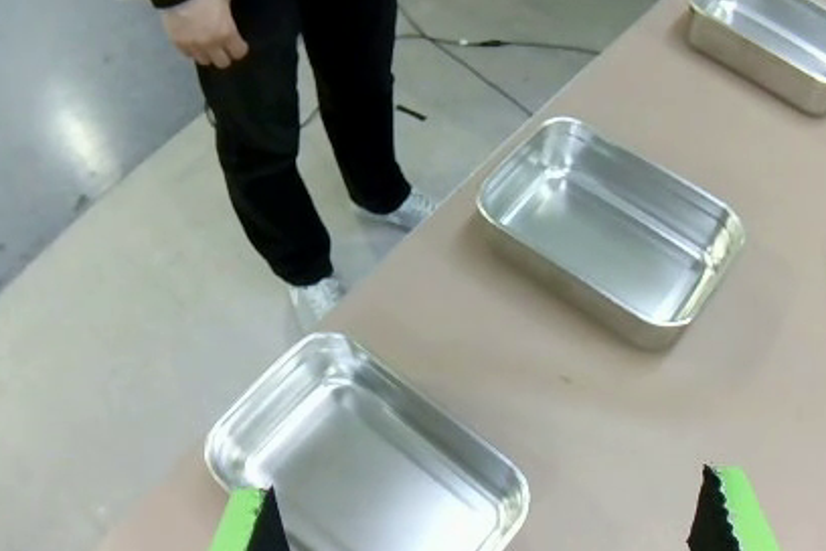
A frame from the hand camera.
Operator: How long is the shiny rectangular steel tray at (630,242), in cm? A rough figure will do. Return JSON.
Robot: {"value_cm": 19}
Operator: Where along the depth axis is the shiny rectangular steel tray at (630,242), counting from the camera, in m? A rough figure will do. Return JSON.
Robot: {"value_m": 0.57}
